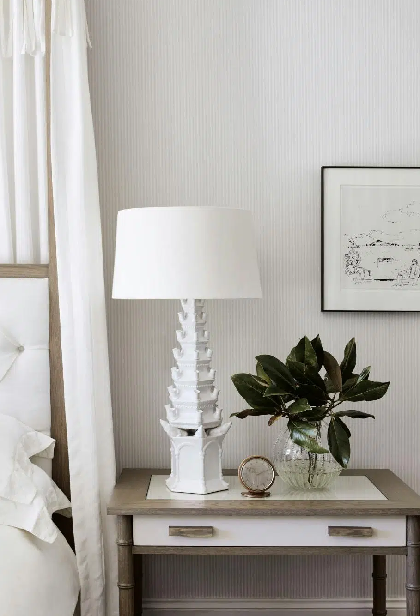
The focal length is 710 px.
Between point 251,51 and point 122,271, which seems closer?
point 122,271

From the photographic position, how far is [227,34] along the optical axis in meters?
2.47

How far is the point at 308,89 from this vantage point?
8.14ft

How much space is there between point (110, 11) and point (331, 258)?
1.13 metres

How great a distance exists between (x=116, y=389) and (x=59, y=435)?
315 millimetres

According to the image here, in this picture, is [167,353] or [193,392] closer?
[193,392]

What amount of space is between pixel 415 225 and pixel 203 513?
1232 mm

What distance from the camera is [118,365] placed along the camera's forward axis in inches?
96.8

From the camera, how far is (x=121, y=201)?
246cm

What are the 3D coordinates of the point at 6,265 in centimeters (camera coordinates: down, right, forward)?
(-13, -65, 225)

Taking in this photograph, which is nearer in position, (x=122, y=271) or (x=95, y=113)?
(x=122, y=271)

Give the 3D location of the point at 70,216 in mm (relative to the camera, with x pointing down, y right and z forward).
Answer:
(-280, -427, 2169)

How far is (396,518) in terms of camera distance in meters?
1.97

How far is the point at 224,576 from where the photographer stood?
8.03 feet

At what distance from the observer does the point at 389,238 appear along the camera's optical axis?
2459 mm

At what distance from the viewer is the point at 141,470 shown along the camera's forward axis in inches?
93.7

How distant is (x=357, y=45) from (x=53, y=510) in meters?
1.83

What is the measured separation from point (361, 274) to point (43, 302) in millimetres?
1075

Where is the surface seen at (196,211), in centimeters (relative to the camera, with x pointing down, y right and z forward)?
(-27, -4, 197)

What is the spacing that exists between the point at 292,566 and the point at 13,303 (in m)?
1.32

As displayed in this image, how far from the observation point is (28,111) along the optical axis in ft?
7.75
